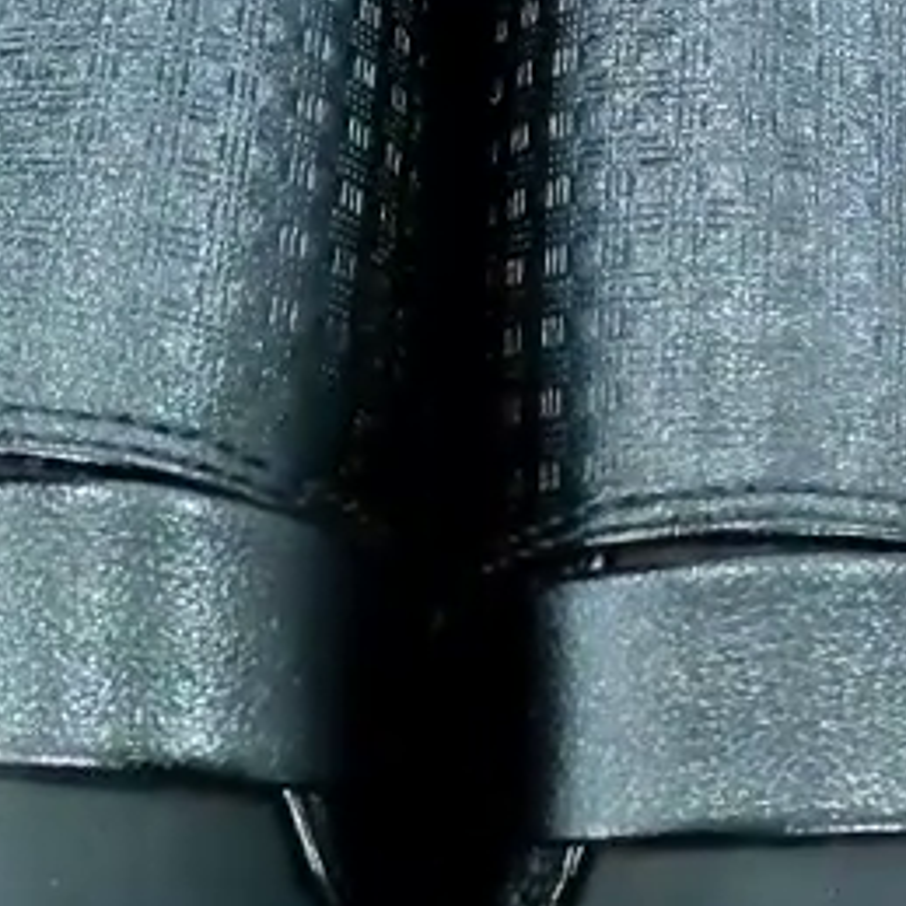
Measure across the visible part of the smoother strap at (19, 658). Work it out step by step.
Actual size ~ 2.3 cm
Edges: (18, 764), (21, 484)
Size in the image = sqrt((21 - 18)**2 + (764 - 484)**2) = 280 px
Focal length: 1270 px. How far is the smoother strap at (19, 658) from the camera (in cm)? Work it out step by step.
Distance from the camera = focal length * actual size / size in the image = 1270 * 2.3 / 280 = 10.4 cm
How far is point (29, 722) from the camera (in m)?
0.098
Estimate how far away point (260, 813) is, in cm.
10.3
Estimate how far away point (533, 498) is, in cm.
10.9
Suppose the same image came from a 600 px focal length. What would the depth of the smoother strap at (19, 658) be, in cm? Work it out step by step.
Distance from the camera = focal length * actual size / size in the image = 600 * 2.3 / 280 = 4.9 cm
